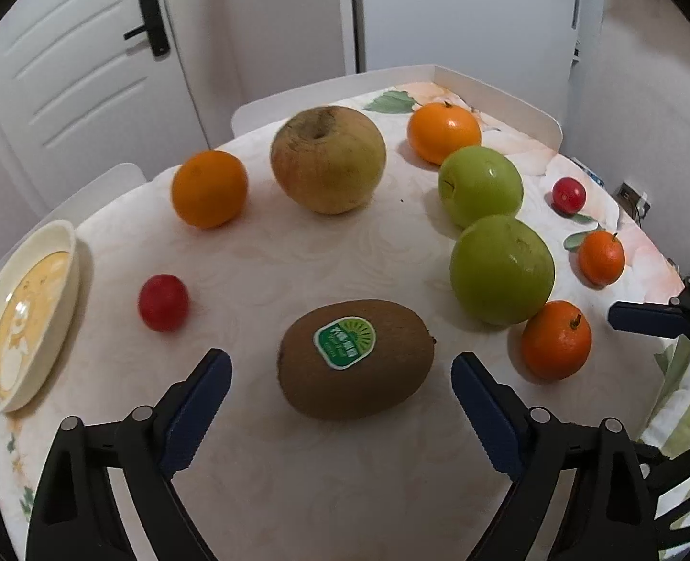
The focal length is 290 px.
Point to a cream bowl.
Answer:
[59,247]

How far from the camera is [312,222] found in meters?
0.188

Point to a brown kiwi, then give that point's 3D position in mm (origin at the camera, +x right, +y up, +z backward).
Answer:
[355,358], at (3, -27, -98)

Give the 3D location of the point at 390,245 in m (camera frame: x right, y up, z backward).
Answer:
(0.027, 0.021, -0.172)

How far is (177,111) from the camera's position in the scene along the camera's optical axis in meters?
0.815

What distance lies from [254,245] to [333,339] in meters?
0.103

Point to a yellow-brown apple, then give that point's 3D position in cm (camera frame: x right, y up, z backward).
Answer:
[328,159], at (-0.9, 6.3, -14.6)

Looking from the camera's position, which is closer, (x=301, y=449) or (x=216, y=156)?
(x=301, y=449)

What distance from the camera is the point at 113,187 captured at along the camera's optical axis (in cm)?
21.5

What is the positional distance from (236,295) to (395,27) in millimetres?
419

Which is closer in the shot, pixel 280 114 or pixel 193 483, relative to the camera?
pixel 193 483

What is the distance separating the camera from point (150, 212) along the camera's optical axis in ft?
0.693

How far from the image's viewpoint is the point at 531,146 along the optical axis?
0.233 m

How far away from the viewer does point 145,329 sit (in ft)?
0.485

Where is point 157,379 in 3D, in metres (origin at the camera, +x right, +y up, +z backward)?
(-0.101, -0.054, -0.130)

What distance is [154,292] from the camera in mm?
133

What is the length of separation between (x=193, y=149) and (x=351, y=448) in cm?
119.9

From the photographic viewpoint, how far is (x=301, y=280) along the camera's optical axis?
0.162 meters

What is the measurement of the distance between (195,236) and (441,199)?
0.548ft

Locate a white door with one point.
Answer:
(82, 75)

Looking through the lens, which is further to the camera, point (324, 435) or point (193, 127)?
point (193, 127)
